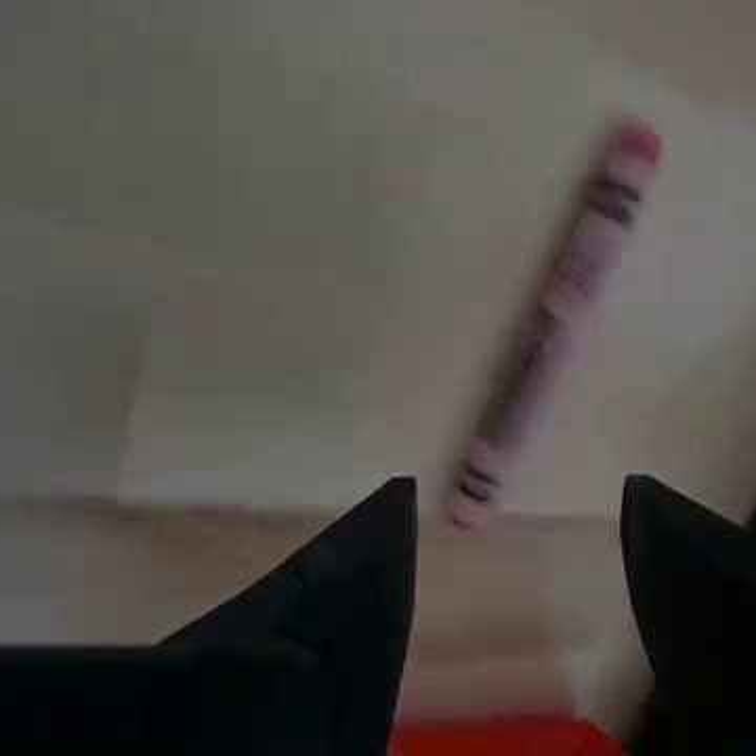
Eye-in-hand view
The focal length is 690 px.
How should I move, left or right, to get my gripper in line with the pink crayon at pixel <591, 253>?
right
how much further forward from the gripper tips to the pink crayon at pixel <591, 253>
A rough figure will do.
31 millimeters
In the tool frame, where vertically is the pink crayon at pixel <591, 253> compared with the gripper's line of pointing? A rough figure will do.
up by 34 millimeters
